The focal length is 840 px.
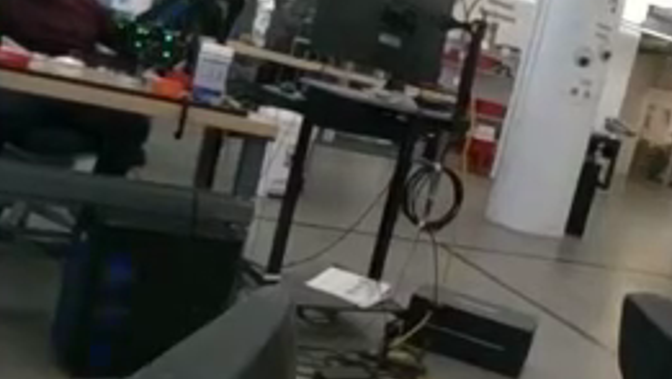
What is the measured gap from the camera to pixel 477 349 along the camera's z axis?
10.317 feet

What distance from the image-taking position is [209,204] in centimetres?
270.4

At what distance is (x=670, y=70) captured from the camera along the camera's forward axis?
515.0 cm

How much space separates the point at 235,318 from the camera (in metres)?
0.096

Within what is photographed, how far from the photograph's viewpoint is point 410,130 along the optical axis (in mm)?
3373

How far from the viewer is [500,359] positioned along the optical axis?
3123mm

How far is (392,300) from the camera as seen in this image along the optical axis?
3221mm

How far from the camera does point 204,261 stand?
2521 mm
